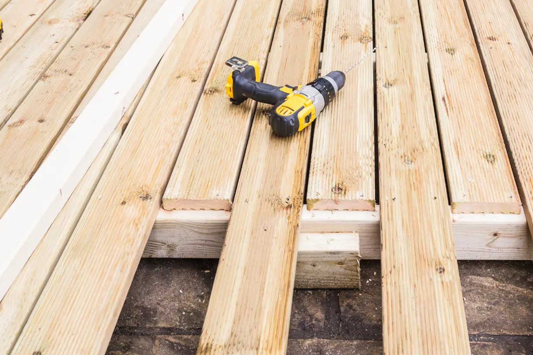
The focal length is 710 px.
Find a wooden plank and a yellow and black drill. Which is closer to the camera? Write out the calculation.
Wooden plank: pixel (328, 261), depth ≈ 125.1 cm
Yellow and black drill: pixel (283, 97), depth ≈ 142.4 cm
Comparison: 125.1 < 142.4
Closer: wooden plank
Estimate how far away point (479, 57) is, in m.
1.664
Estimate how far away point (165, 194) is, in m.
1.273
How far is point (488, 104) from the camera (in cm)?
150.3
